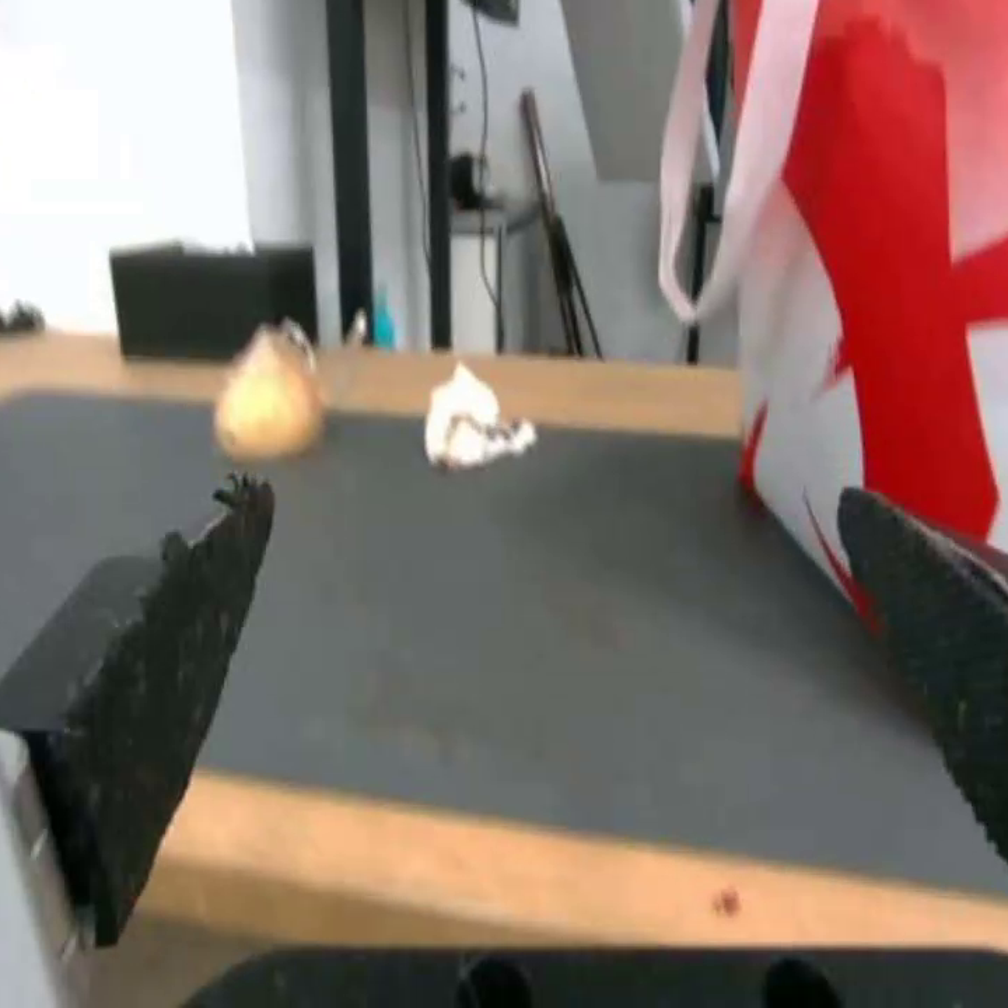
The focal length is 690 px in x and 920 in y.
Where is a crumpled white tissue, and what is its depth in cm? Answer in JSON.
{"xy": [471, 422], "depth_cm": 55.5}
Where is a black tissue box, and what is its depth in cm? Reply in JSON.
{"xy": [207, 300], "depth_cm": 78.3}
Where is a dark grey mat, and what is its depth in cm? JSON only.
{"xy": [501, 618], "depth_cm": 37.3}
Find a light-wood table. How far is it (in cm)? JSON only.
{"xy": [501, 856], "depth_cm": 25.3}
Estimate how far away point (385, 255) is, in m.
1.277
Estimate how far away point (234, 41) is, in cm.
84.0
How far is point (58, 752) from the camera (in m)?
0.071
